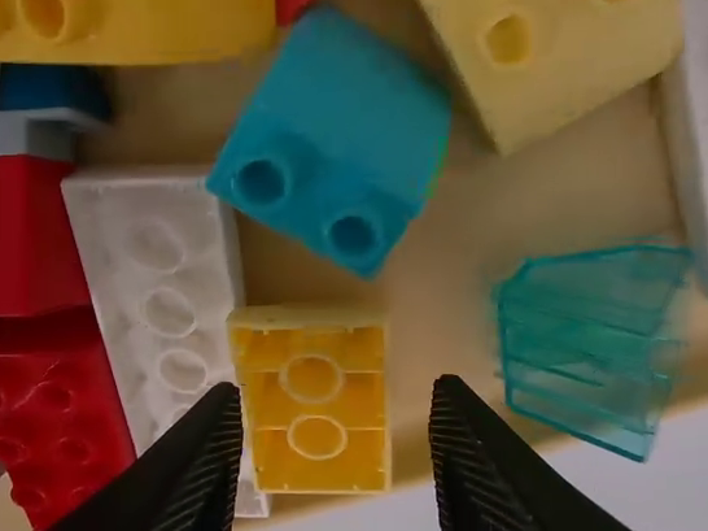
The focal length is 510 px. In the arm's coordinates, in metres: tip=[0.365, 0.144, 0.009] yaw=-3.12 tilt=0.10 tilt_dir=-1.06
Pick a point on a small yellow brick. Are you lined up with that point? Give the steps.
Small yellow brick: at (314, 407)
Spot straight below the gripper: (340, 366)
Error right in the image ~ -0.005 m
Error up in the image ~ -0.011 m
Image right, in the arm's axes = (cos(yaw), sin(yaw)) = (cos(-3.12), sin(-3.12)) = (-1.000, -0.022)
Image up, in the arm's axes = (-sin(yaw), cos(yaw)) = (0.022, -1.000)
Move = error right * image right + error up * image up = -0.005 * (-1.000, -0.022) + (-0.011) * (0.022, -1.000) = (0.005, 0.011) m
Goal = tip + move = (0.365, 0.144) + (0.005, 0.011) = (0.370, 0.155) m
Distance to move = sqrt(0.005**2 + 0.011**2) = 0.012 m
Lined up (within 0.02 m)? 0.012 < 0.02, so yes
